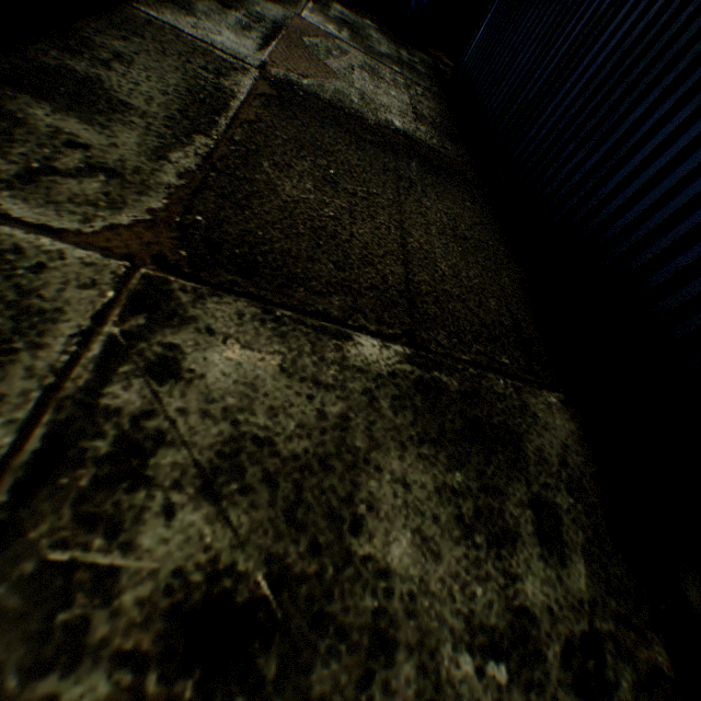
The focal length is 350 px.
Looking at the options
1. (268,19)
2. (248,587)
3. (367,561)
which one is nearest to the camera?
(248,587)

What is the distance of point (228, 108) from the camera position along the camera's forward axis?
13.7 feet

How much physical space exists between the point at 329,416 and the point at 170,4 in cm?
693

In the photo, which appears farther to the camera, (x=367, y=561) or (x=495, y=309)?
(x=495, y=309)

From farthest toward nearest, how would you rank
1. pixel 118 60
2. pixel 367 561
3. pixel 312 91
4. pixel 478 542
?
pixel 312 91 → pixel 118 60 → pixel 478 542 → pixel 367 561

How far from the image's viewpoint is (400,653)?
5.62 ft

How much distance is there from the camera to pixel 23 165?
8.18ft

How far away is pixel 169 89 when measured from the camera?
153 inches

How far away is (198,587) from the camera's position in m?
1.55

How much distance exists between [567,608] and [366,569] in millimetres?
1403

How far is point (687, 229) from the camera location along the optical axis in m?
3.13

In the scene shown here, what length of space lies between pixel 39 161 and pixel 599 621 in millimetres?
4987

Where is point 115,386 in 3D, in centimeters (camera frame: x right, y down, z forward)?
(-127, 19, 189)

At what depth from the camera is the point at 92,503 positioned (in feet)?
5.16

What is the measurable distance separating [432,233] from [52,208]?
3.71 metres

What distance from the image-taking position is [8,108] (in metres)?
2.75

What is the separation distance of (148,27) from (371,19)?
33.8 feet

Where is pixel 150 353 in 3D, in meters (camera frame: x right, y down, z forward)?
(-1.18, 0.02, 2.08)

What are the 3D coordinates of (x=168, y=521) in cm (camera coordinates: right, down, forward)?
(-86, 80, 164)

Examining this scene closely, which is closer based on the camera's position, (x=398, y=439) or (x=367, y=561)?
(x=367, y=561)

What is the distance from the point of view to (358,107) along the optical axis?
604 cm

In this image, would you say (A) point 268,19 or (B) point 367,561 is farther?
(A) point 268,19

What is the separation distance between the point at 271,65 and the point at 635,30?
196 inches
